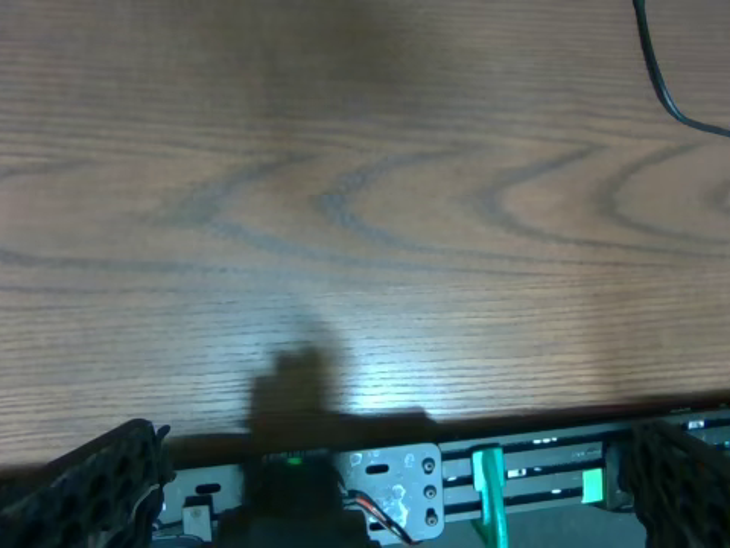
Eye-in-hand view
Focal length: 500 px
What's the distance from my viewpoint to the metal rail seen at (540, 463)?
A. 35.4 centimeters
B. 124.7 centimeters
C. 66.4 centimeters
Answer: A. 35.4 centimeters
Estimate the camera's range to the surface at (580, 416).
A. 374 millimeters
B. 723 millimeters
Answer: A. 374 millimeters
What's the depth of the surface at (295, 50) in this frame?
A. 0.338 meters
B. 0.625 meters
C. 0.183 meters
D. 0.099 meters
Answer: A. 0.338 meters
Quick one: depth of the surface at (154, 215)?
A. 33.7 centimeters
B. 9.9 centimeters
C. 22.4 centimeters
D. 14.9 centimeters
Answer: A. 33.7 centimeters
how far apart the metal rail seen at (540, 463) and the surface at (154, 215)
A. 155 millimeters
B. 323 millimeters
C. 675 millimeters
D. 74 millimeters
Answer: B. 323 millimeters
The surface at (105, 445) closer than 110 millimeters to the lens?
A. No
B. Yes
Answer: B. Yes
